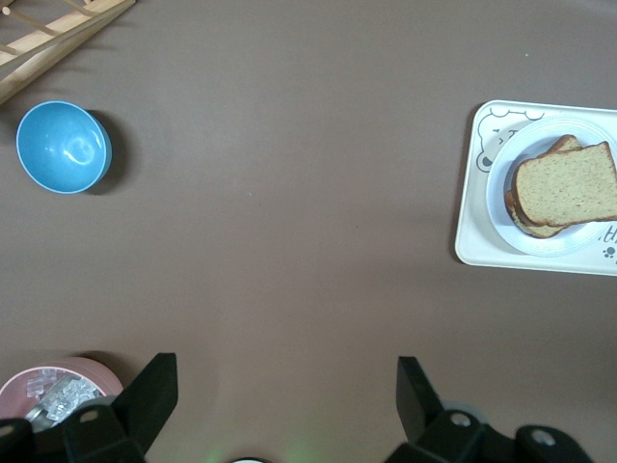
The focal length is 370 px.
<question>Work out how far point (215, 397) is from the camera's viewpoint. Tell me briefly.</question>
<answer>I'd say 68.1cm.</answer>
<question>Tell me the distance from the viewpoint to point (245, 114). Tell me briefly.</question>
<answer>The depth is 59.4cm.</answer>
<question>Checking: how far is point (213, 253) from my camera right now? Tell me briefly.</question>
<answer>It's roughly 63.4cm from the lens.</answer>
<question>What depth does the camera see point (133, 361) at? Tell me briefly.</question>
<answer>Close to 66.9cm.</answer>
